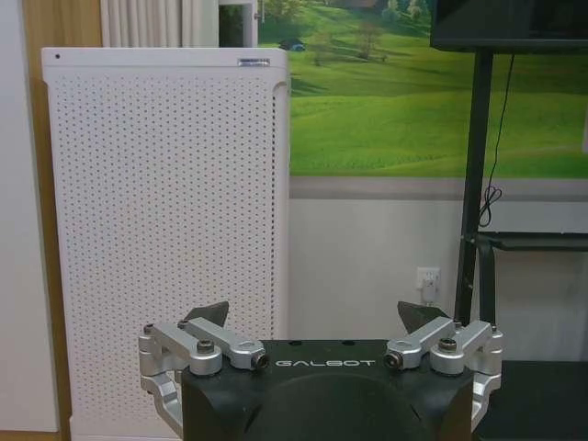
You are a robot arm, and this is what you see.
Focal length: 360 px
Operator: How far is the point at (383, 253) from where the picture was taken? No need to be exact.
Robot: The depth is 5 feet.
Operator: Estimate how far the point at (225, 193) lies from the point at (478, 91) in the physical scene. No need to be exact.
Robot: Close to 3 feet.
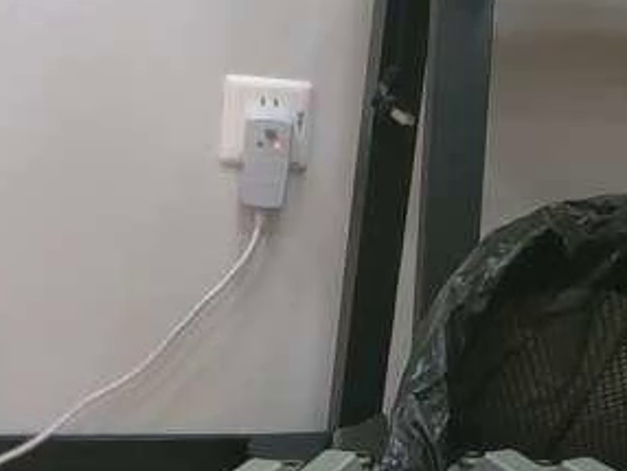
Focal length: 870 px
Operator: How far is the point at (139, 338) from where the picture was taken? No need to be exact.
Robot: The depth is 3 feet.
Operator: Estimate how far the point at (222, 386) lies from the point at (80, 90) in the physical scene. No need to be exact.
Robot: Close to 1 foot.
